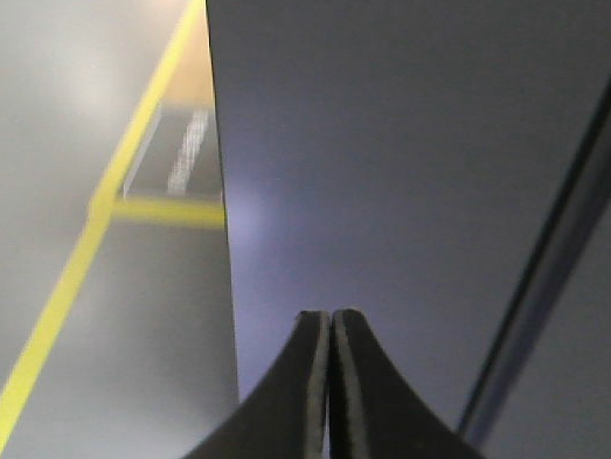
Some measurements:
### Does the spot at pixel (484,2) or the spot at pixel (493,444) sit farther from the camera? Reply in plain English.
Between the spot at pixel (484,2) and the spot at pixel (493,444), the more distant from the lens is the spot at pixel (493,444).

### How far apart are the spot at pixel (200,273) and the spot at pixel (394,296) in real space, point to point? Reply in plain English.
The spot at pixel (394,296) lies at a distance from the spot at pixel (200,273) of about 766 millimetres.

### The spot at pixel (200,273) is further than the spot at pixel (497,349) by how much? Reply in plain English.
The depth of the spot at pixel (200,273) minus the depth of the spot at pixel (497,349) comes out to 566 millimetres.

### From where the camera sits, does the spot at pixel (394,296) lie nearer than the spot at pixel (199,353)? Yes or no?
Yes.

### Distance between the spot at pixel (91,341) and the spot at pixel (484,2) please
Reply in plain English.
Measured in 3D, the distance from the spot at pixel (91,341) to the spot at pixel (484,2) is 1129 millimetres.

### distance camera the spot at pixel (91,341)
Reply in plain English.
The distance between the lens and the spot at pixel (91,341) is 1318 millimetres.

